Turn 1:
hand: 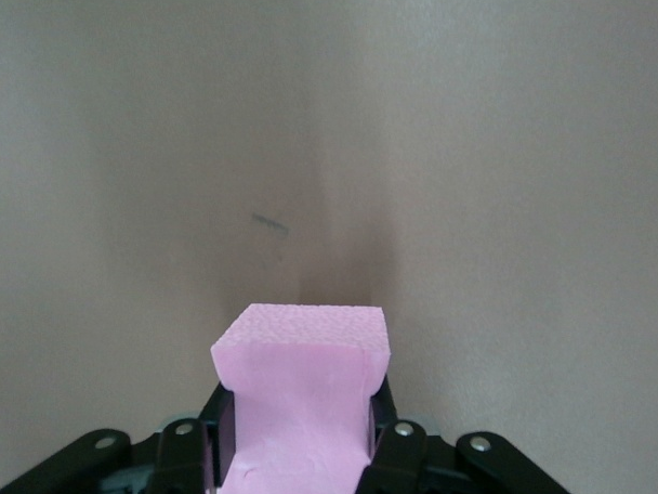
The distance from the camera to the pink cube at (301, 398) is 0.134 m.
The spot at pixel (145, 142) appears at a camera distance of 0.212 m.
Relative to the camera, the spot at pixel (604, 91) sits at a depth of 0.190 m.
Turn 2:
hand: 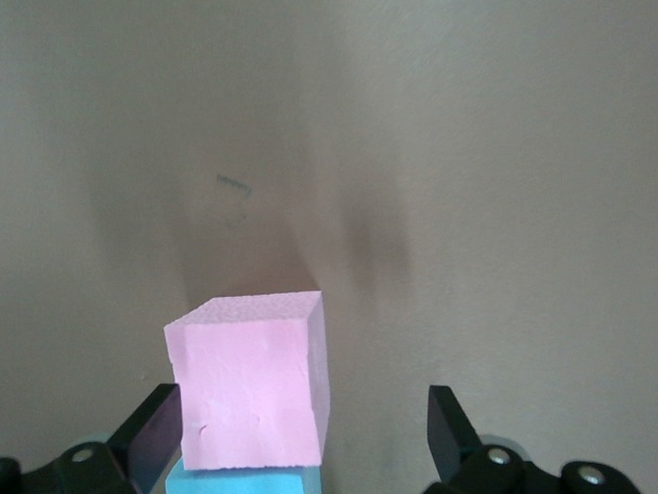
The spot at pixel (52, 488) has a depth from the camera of 0.099 m.
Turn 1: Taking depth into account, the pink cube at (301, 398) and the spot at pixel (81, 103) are 0.187 m apart.
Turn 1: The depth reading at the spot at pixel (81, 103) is 0.214 m.
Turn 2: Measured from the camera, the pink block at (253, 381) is 0.167 m away.
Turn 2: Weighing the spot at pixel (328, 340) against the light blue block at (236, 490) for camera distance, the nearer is the light blue block at (236, 490).
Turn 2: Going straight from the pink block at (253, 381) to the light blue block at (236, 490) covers 0.050 m.
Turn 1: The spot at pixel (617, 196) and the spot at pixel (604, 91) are 0.049 m apart.
